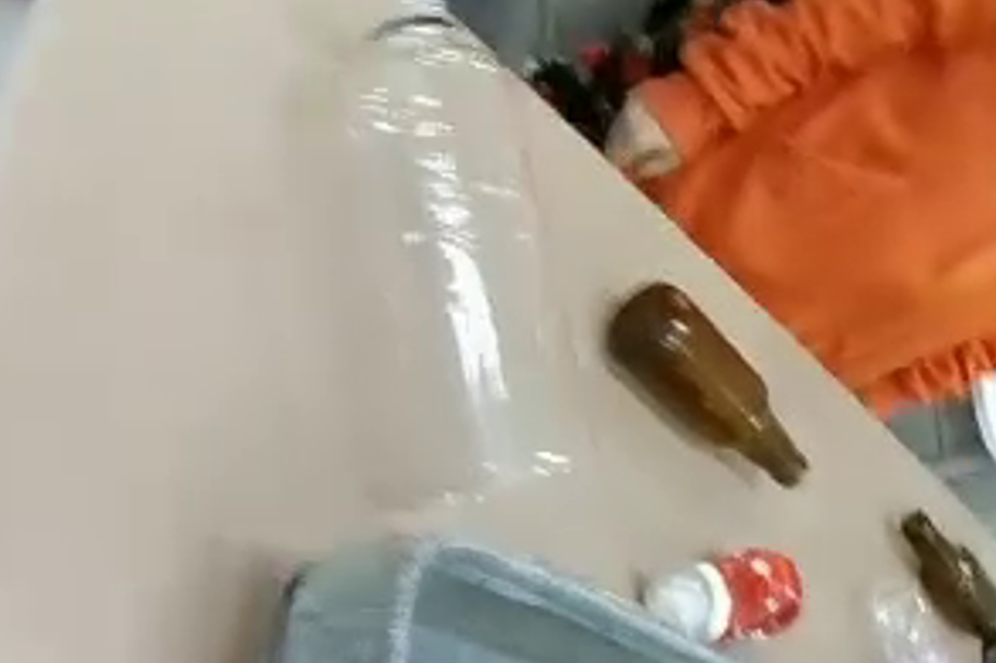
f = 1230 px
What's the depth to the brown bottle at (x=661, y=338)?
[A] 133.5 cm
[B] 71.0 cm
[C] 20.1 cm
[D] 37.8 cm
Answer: [B] 71.0 cm
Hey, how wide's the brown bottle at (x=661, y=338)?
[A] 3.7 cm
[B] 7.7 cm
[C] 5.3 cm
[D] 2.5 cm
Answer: [C] 5.3 cm
